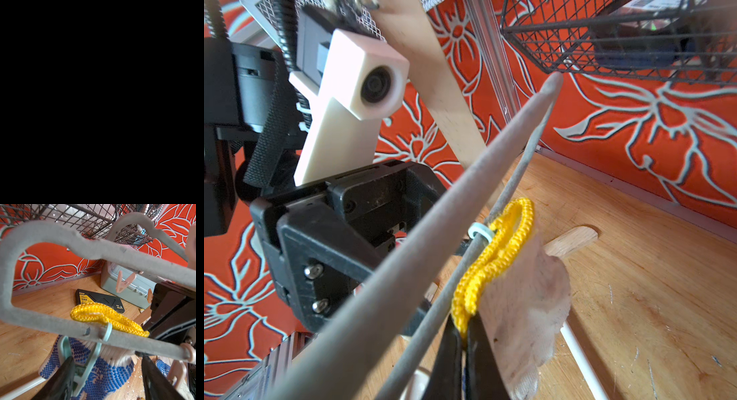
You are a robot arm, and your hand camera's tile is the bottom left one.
Tell me the distance from the viewpoint to the clip at (90, 361). (Unit: cm) Roughly is fine. Digits only.
9
which way to nudge the arm for the clip at (90, 361), left or right
left
